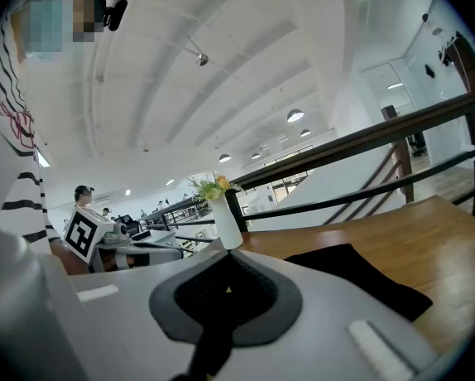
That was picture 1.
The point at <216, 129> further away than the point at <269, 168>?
yes
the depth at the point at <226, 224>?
The z-distance from the camera to the point at <226, 224> is 0.53 m.
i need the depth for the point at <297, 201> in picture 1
The camera's distance to the point at <297, 201> in picture 1 comes out to 1.85 m.
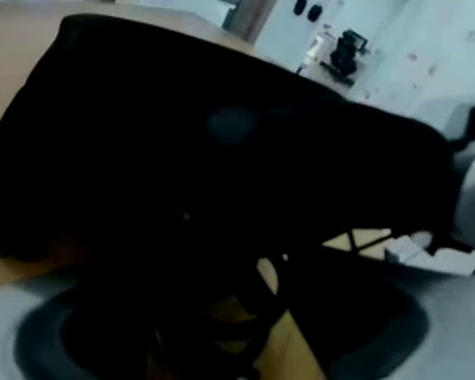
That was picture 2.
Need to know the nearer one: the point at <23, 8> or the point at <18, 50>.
Comparing the point at <23, 8> and the point at <18, 50>, the smaller distance from the camera belongs to the point at <18, 50>.
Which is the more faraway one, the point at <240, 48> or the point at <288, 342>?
Between the point at <240, 48> and the point at <288, 342>, the object deeper in the scene is the point at <240, 48>.
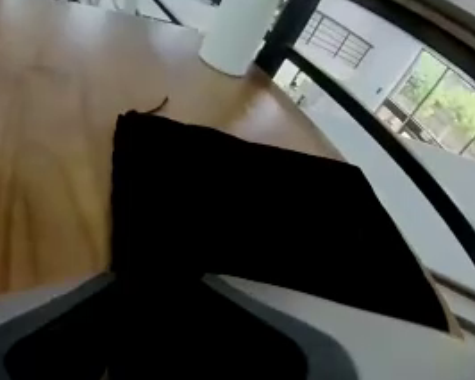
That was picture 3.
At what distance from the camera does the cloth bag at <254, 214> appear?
The cloth bag at <254, 214> is at a depth of 0.21 m.
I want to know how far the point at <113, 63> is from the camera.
The camera's distance to the point at <113, 63> comes out to 0.30 m.
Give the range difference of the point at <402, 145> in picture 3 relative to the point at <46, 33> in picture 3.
The front-to-back separation from the point at <46, 33> in picture 3 back to the point at <402, 145> in picture 3 is 0.19 m.
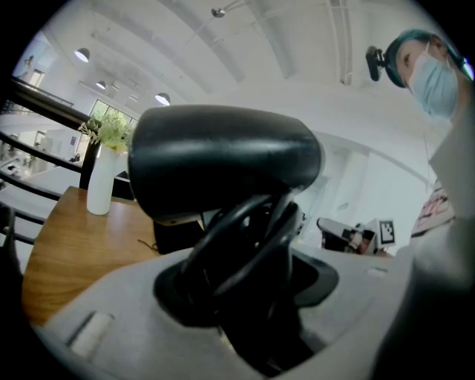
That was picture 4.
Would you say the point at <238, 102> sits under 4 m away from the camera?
yes
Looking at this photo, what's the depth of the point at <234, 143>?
The point at <234, 143> sits 0.06 m from the camera.
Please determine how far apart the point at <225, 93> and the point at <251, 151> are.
distance from the point at <225, 93> to the point at <251, 151> is roughly 3.91 m
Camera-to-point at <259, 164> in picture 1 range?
The camera depth at the point at <259, 164> in picture 1 is 6.15 m.
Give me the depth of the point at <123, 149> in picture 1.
The estimated depth of the point at <123, 149> in picture 1 from the camera is 3.09 m.
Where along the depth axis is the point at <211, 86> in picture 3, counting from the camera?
The distance from the camera to the point at <211, 86> in picture 3 is 0.38 m.
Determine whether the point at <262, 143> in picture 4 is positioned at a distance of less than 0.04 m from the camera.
no
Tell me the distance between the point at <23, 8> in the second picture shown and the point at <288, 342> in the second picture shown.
distance from the point at <23, 8> in the second picture shown to the point at <288, 342> in the second picture shown is roughly 0.49 m
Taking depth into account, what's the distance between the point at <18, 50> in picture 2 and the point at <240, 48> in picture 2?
The distance separating the point at <18, 50> in picture 2 and the point at <240, 48> in picture 2 is roughly 0.48 m.
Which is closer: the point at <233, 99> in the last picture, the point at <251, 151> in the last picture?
In the depth comparison of the point at <233, 99> in the last picture and the point at <251, 151> in the last picture, the closer one is the point at <251, 151> in the last picture.
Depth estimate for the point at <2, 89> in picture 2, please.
The estimated depth of the point at <2, 89> in picture 2 from the camera is 0.13 m.
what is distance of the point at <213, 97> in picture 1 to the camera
The camera is separated from the point at <213, 97> in picture 1 by 3.00 m.
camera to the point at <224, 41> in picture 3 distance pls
Seen from the camera, the point at <224, 41> in picture 3 lies at a depth of 0.41 m.
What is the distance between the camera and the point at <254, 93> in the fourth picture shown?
The camera's distance to the point at <254, 93> in the fourth picture shown comes out to 2.09 m.
